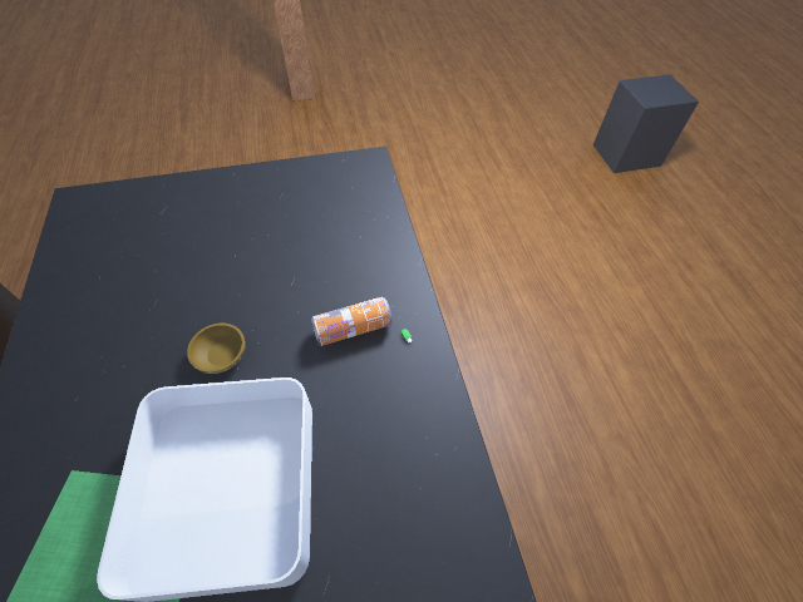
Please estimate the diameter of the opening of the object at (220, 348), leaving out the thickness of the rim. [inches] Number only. 3.3
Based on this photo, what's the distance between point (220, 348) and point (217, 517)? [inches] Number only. 10.8
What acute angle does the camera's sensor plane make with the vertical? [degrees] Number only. 55
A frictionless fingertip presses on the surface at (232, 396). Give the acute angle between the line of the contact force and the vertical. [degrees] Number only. 88
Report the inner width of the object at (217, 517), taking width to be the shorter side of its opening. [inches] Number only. 9.1
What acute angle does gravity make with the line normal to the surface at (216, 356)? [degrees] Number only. 0
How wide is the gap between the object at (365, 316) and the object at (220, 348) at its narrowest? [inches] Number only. 4.5
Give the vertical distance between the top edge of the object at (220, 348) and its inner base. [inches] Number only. 1.0
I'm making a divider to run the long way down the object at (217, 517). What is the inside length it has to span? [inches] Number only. 10.2
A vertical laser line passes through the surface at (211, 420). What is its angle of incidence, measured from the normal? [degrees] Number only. 0
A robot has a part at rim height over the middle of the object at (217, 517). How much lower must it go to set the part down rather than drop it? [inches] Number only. 2.6
